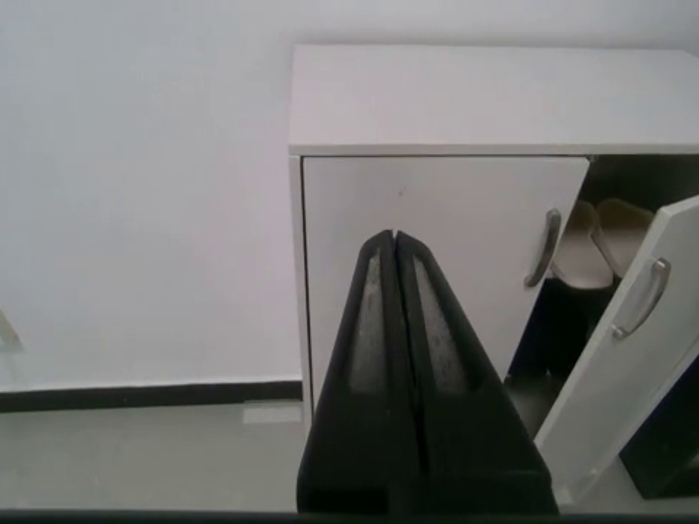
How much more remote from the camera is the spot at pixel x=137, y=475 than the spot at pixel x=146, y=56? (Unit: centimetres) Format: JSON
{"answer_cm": 33.4}
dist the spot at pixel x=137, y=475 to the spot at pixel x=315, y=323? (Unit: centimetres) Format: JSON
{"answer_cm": 65.3}
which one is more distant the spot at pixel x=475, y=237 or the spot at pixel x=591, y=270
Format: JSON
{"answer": "spot at pixel x=591, y=270"}
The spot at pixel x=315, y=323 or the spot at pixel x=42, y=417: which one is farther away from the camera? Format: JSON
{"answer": "spot at pixel x=42, y=417"}
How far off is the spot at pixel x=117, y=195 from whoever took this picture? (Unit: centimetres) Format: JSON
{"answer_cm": 67.9}
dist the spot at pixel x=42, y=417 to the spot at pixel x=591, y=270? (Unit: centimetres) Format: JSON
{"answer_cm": 104.6}
